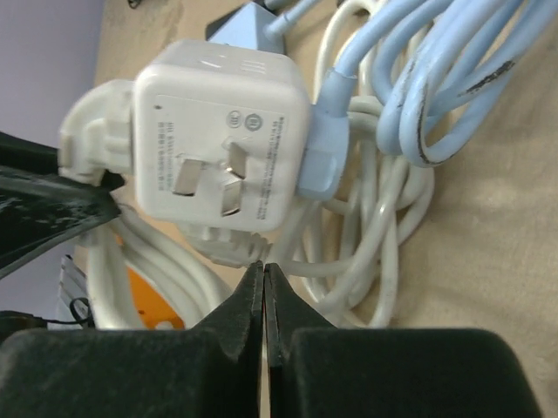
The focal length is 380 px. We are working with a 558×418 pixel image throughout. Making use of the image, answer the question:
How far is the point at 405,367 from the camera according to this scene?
0.032m

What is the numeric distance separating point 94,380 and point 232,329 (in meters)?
0.056

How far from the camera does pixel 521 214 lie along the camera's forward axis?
0.142 m

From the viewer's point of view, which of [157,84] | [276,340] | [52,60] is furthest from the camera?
[52,60]

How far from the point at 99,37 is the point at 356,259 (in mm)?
643

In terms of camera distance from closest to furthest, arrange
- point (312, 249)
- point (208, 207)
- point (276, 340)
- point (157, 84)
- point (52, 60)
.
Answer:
point (276, 340) < point (157, 84) < point (208, 207) < point (312, 249) < point (52, 60)

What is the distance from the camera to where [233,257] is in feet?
0.535

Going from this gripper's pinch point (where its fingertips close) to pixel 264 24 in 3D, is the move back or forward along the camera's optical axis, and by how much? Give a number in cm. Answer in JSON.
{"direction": "forward", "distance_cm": 10.0}

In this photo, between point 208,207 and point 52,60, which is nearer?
point 208,207

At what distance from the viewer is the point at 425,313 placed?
0.166 metres

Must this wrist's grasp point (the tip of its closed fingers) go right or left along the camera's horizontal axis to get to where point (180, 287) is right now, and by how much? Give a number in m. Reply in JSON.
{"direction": "left", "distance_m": 0.036}

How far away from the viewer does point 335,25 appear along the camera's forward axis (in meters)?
0.203

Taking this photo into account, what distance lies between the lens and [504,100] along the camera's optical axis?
0.151 metres

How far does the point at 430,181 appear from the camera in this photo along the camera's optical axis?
0.163 metres

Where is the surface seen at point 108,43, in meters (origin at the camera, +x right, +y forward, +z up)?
(-0.262, 0.574, 0.255)

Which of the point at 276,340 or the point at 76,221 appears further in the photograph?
the point at 76,221

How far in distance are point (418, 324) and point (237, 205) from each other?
0.321ft

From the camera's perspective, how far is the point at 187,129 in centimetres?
12.1

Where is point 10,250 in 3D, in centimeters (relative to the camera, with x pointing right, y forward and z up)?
(-10.7, 14.7, -1.7)

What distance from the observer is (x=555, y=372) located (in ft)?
0.427

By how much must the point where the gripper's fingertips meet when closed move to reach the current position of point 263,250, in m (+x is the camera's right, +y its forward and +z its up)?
(-0.001, 0.021, 0.010)

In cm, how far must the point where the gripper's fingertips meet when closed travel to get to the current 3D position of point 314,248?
5.7

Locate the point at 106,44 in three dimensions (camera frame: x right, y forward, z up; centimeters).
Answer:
(-26.7, 57.8, 25.4)

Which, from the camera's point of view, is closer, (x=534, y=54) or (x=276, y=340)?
(x=276, y=340)

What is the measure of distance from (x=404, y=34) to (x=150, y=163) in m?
0.096

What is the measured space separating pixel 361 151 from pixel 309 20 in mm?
111

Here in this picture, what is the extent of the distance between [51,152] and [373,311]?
16.0 centimetres
